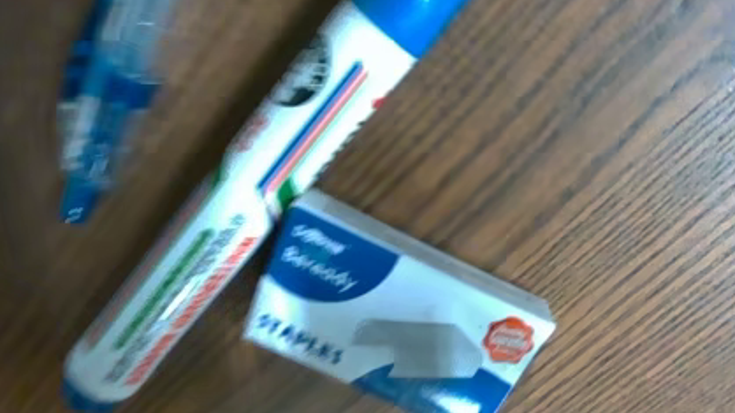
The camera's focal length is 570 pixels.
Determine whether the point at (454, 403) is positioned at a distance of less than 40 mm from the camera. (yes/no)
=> No
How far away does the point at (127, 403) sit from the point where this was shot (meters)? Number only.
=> 0.14
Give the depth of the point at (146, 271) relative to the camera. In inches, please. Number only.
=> 4
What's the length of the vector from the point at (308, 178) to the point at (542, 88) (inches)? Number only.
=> 2
